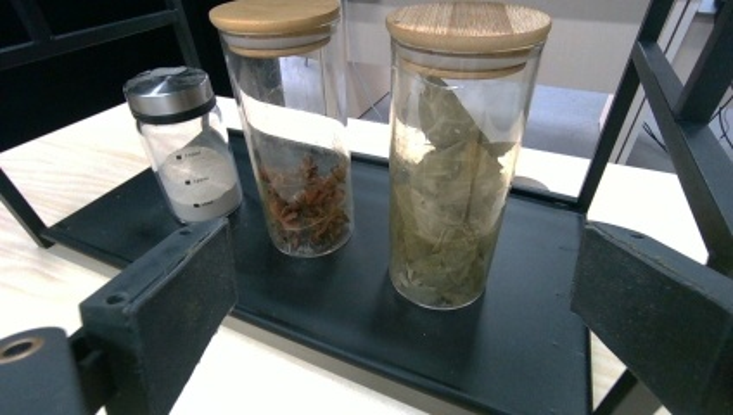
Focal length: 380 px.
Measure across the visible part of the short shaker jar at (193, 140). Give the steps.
Actual span ~ 5.8 cm
Edge pixels: (147, 157), (225, 129)
Span in pixels = sqrt((225 - 147)**2 + (157 - 129)**2) = 83 px
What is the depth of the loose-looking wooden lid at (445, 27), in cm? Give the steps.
Actual span ~ 6.1 cm
Edge pixels: (388, 27), (548, 27)
Span in pixels = 548 - 388 = 160 px
Distance from the camera = focal length * actual span / span in pixels = 380 * 6.1 / 160 = 14.5 cm
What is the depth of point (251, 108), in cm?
20.7
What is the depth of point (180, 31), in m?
0.363
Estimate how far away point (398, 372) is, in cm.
19.4
